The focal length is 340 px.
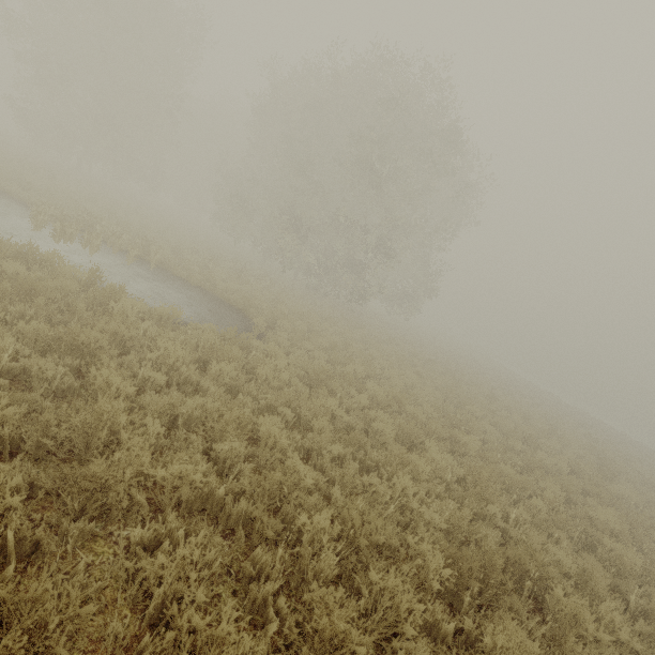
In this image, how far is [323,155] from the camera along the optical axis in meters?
24.0

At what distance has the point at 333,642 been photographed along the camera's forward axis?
2.94 m

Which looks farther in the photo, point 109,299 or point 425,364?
point 425,364

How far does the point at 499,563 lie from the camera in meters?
4.43

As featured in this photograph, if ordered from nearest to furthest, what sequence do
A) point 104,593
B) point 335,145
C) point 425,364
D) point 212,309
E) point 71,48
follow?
point 104,593
point 212,309
point 425,364
point 335,145
point 71,48

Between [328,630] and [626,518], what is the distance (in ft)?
36.3

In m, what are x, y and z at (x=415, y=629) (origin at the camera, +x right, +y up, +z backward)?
(0.94, -3.21, -3.63)

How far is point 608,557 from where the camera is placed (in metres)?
6.80

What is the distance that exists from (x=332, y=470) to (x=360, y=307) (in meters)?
25.8

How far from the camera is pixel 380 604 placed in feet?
11.5

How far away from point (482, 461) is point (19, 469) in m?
9.19

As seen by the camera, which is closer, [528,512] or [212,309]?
[528,512]

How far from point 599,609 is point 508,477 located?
355cm

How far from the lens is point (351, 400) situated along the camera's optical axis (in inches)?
330

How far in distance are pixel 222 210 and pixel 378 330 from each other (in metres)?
19.3

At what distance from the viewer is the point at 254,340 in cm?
919

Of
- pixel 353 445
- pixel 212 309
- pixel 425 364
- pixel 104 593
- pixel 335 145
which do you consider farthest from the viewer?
pixel 335 145

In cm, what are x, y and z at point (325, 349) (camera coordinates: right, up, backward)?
(-5, -80, -1252)

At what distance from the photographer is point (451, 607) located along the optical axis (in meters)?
4.33

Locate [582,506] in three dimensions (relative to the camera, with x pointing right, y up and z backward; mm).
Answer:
(6671, -4681, -8901)

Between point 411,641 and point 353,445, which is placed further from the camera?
point 353,445

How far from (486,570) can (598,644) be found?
1.51 metres
